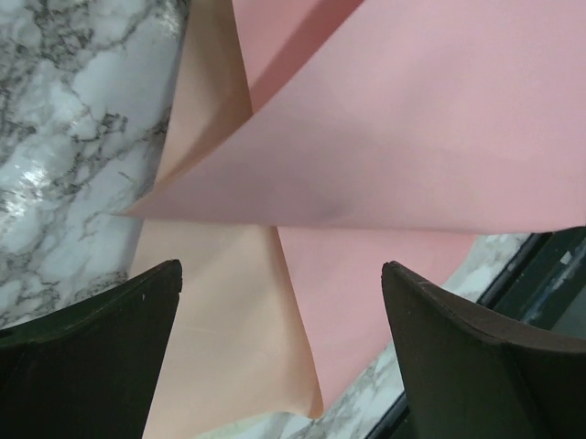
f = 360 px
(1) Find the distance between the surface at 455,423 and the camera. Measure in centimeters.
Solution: About 8.4 cm from the camera.
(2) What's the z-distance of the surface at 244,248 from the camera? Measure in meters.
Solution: 0.242 m, roughly.
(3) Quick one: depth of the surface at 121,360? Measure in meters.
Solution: Maybe 0.099 m.
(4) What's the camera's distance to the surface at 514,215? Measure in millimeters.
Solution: I'd estimate 211 mm.
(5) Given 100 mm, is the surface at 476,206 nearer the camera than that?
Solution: no
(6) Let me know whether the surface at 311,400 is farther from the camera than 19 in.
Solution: no
